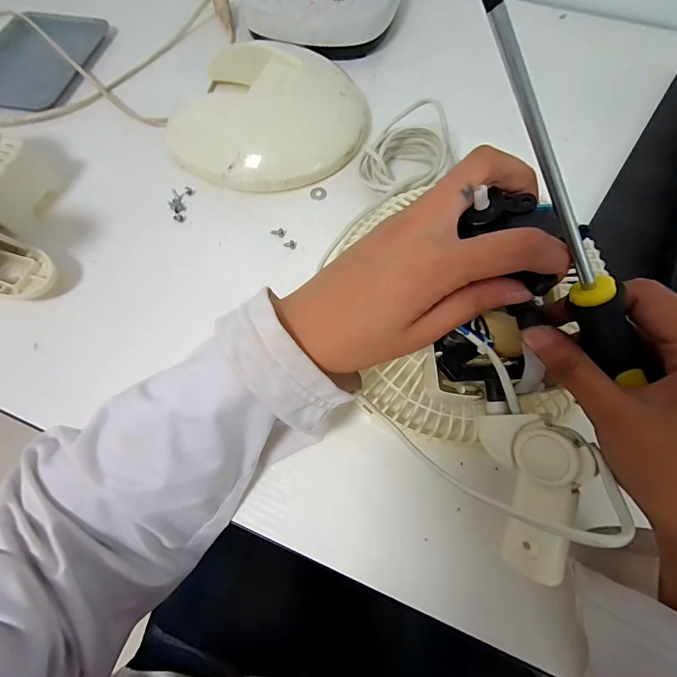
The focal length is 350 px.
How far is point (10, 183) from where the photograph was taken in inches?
12.28

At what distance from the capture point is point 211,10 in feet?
1.486

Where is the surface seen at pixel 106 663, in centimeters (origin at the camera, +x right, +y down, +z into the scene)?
(-14.1, 19.7, 21.3)

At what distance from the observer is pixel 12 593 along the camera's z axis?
166 mm

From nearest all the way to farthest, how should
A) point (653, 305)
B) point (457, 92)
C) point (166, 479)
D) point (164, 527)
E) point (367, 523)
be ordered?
point (653, 305), point (166, 479), point (164, 527), point (367, 523), point (457, 92)

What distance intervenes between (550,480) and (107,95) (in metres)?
0.545

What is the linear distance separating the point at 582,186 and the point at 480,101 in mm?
157

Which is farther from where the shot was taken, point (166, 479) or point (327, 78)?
point (327, 78)

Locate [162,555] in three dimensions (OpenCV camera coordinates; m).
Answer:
(-0.111, 0.137, 0.221)

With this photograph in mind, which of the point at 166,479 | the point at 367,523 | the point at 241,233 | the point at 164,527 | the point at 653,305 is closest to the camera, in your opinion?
the point at 653,305

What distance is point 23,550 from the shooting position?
0.178 metres

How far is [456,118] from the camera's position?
1.270 ft

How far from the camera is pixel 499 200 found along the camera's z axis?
0.521 ft

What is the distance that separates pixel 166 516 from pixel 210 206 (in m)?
0.271

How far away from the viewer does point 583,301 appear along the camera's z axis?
0.154 metres

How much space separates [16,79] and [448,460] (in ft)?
2.136

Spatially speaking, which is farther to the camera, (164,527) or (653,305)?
(164,527)

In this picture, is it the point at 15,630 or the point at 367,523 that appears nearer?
the point at 15,630

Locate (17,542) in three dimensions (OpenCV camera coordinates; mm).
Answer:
(-163, 103, 178)

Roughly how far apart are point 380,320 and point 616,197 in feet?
1.065

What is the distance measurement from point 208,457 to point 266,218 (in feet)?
0.751

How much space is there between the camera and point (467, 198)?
152 mm

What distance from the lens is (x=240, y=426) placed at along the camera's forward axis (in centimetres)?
19.2
